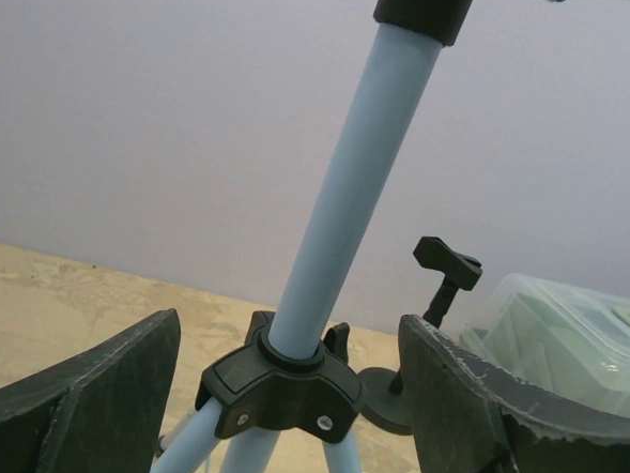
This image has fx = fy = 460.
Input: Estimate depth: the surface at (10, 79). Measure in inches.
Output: 22.7 inches.
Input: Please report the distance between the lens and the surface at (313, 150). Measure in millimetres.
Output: 653 millimetres.
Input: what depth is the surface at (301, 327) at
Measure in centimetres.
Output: 15.9 centimetres.
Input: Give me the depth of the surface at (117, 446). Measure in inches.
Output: 3.9 inches.
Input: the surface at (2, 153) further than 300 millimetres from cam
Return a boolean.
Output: True
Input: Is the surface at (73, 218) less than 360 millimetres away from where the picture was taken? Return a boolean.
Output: False
